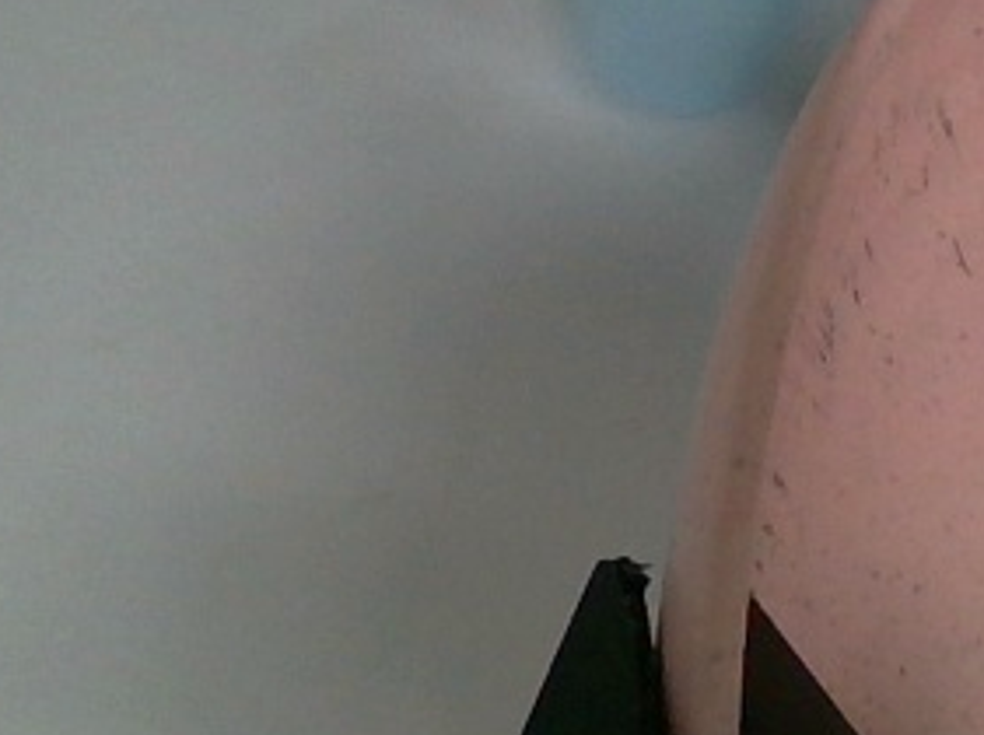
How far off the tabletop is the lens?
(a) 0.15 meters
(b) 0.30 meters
b

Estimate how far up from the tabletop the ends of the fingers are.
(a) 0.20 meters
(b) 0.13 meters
a

